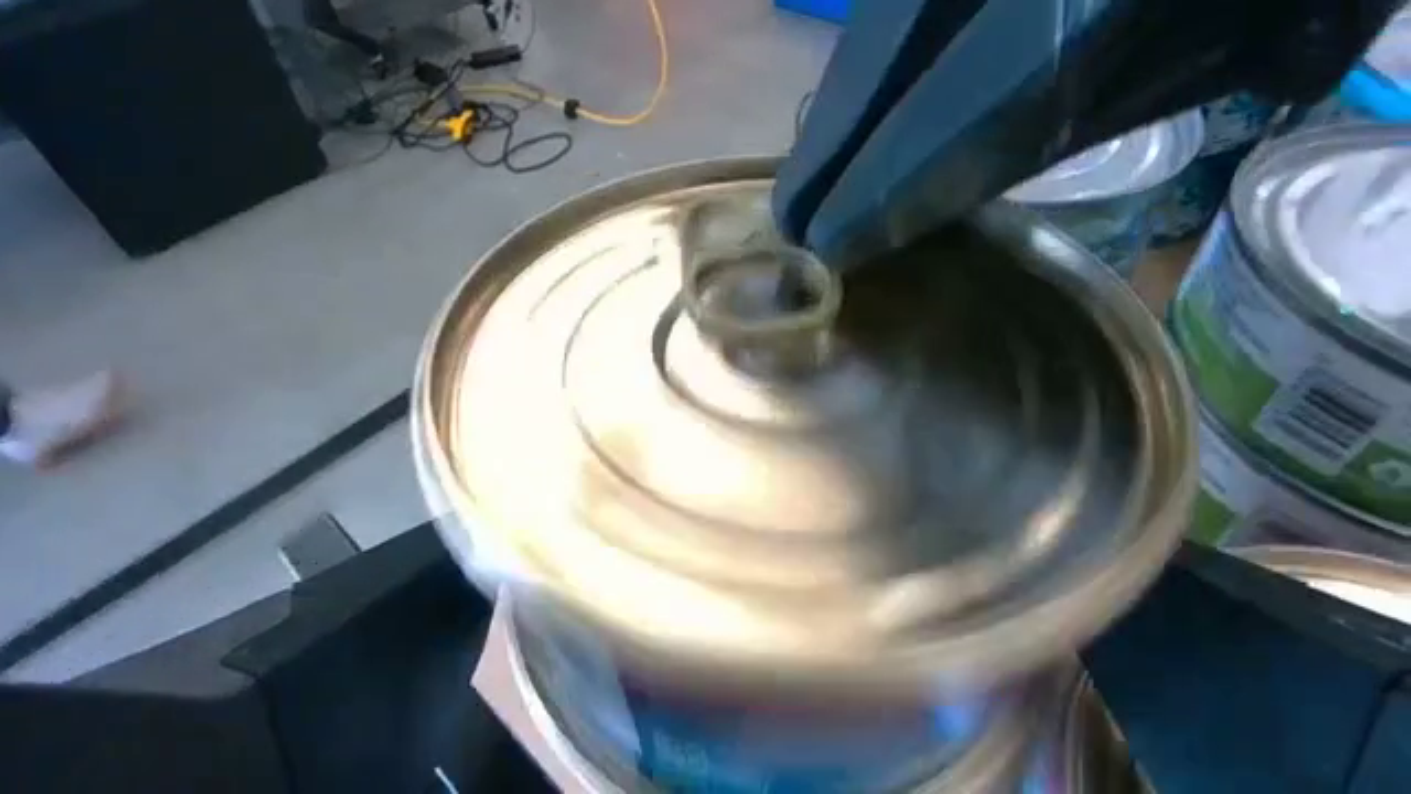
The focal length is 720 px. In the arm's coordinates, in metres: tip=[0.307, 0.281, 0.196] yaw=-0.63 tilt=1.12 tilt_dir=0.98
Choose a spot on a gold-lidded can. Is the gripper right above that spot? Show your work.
Gold-lidded can: pixel (805, 442)
Going straight down, the gripper lands at: (777, 529)
Offset right in the image ≈ 0.003 m
Offset up in the image ≈ -0.005 m (measured in the arm's xy plane; from this camera angle, the point appears above the landing spot)
Image right, in the arm's axes = (cos(yaw), sin(yaw)) = (cos(-0.63), sin(-0.63)) = (0.808, -0.589)
Image up, in the arm's axes = (-sin(yaw), cos(yaw)) = (0.589, 0.808)
Move = offset right × image right + offset up × image up = 0.003 × (0.808, -0.589) + (-0.005) × (0.589, 0.808) = (-0.001, -0.006) m
Goal = tip + move = (0.307, 0.281) + (-0.001, -0.006) = (0.306, 0.275) m
Length of the move = √((-0.001)² + (-0.006)²) = 0.006 m
Lined up (within 0.02 m)? 0.006 < 0.02, so yes
